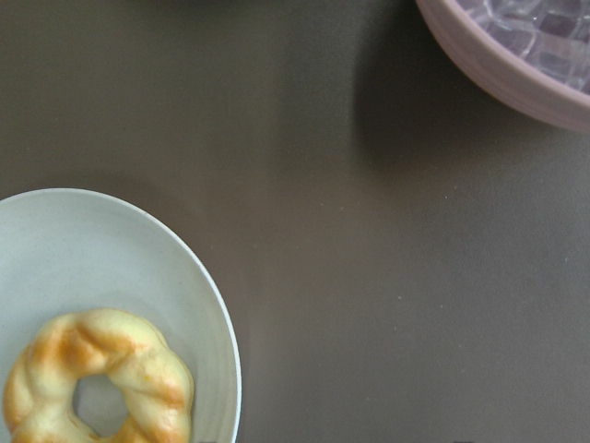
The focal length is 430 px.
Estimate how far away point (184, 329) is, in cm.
24.0
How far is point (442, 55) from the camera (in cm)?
23.0
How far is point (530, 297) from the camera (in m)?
0.22
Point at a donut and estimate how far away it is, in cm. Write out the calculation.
Pixel: (115, 343)
Opposite edges: (9, 375), (190, 375)
Apparent span = 190 - 9 = 181 px
True span ~ 10.0 cm
Distance from the camera = focal length * true span / apparent span = 430 * 10.0 / 181 = 23.8 cm
